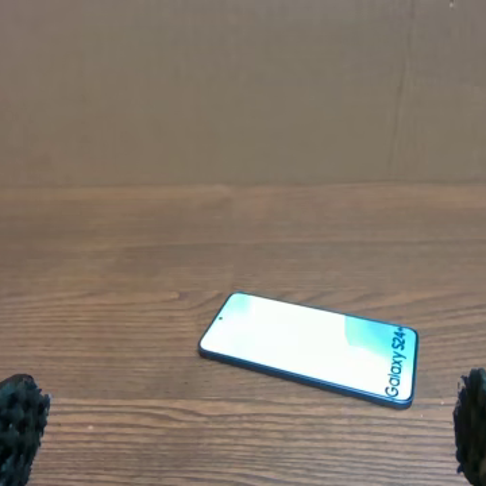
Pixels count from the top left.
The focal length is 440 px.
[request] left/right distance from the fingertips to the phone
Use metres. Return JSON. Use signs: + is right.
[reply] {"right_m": 0.064}
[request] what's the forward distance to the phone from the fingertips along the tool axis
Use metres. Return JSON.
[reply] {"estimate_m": 0.183}
